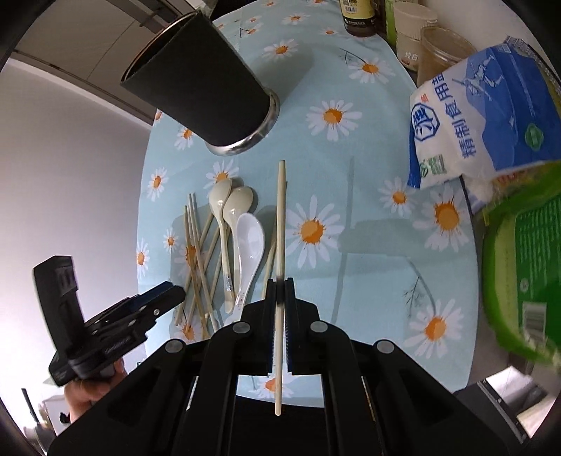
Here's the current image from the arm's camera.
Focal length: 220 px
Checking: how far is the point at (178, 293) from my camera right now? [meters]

It's roughly 0.195 meters from the lens.

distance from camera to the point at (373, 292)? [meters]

0.176 meters.

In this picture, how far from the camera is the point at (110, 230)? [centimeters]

The camera is 110.7 centimeters from the point at (110, 230).

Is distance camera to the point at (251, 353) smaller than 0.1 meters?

Yes

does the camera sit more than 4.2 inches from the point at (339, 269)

Yes

